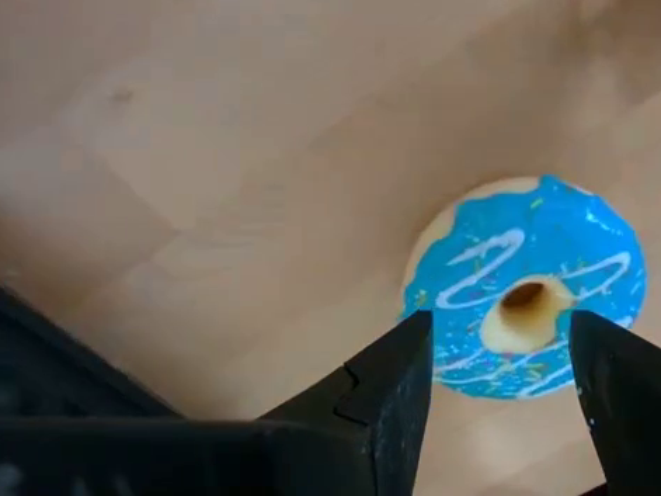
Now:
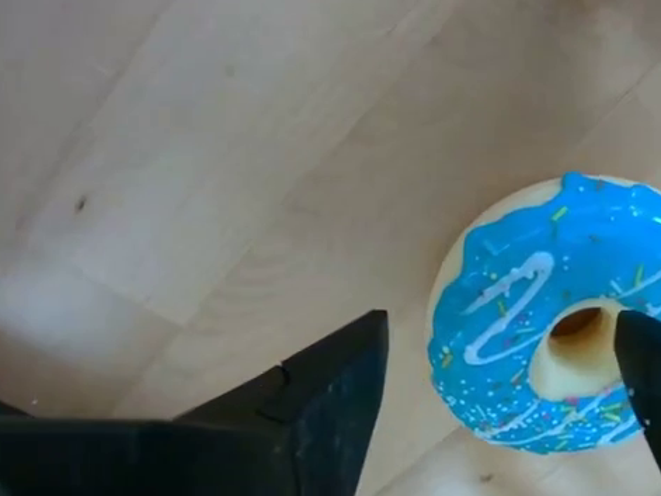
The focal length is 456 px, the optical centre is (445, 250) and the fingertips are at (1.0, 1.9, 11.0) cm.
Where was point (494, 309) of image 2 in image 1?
[470, 266]
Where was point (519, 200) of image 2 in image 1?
[503, 186]
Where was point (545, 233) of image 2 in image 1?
[523, 216]
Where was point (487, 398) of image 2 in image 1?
[445, 338]
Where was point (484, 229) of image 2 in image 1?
[475, 203]
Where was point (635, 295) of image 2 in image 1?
[574, 278]
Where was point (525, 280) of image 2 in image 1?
[499, 248]
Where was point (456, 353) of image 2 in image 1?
[430, 296]
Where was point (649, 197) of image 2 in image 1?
[602, 206]
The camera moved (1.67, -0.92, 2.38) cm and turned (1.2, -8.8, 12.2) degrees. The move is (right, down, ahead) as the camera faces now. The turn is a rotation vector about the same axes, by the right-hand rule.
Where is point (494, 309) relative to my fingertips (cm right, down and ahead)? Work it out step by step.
Same point in image 1: (470, 266)
Lens distortion: small
Corrected for the turn = (470, 266) rotated by (-1.2, 8.8, -12.2) degrees = (545, 263)
Parallax in x = 545 - 494 = 51 px
Pixels from centre = 545 - 445 = 100 px
Depth = (focal length * move right - pixels from centre * move ahead) / parallax = (456 * 1.67 - 100 * 2.38) / 51 = (761.52 - 238) / 51 = 523.52 / 51 = 10.3 cm
Right of the camera = (x - centre x) * depth / focal length = (494 - 445) * 10.3 / 456 = 1.1 cm
Down from the camera = (y - centre y) * depth / focal length = (309 - 250) * 10.3 / 456 = 1.3 cm
From the fingertips = (right, down, depth) - fingertips = (1.1, 1.3, 10.3) - (1.0, 1.9, 11.0) = (0.1, -0.6, -0.7) cm
Would closing now pinch that exact spot? yes
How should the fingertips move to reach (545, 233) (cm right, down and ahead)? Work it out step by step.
Same point in image 1: (523, 216)
Lens distortion: small
Corrected for the turn = (523, 216) rotated by (-1.2, 8.8, -12.2) degrees = (588, 201)
Parallax in x = 588 - 545 = 43 px
Pixels from centre = 588 - 445 = 143 px
Depth = (focal length * move right - pixels from centre * move ahead) / parallax = (456 * 1.67 - 143 * 2.38) / 43 = (761.52 - 340.34) / 43 = 421.18 / 43 = 9.8 cm
Right of the camera = (x - centre x) * depth / focal length = (545 - 445) * 9.8 / 456 = 2.1 cm
Down from the camera = (y - centre y) * depth / focal length = (233 - 250) * 9.8 / 456 = -0.4 cm
From the fingertips = (right, down, depth) - fingertips = (2.1, -0.4, 9.8) - (1.0, 1.9, 11.0) = (1.1, -2.3, -1.2) cm
Would closing now pinch that exact spot? no
